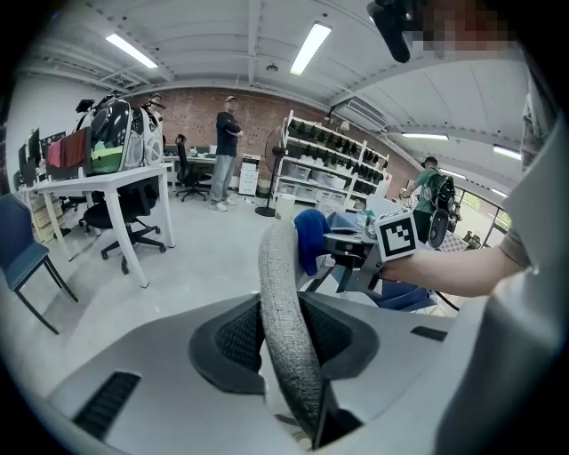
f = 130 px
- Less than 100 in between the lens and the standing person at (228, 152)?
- Yes.
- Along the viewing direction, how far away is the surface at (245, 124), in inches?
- ~107.1 in.
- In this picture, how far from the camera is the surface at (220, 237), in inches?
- ~57.4 in.
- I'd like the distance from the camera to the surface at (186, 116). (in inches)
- ~89.6 in.
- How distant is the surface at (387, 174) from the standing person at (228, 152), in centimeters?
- ~438.1 cm.
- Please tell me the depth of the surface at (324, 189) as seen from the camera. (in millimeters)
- ~3347 mm.
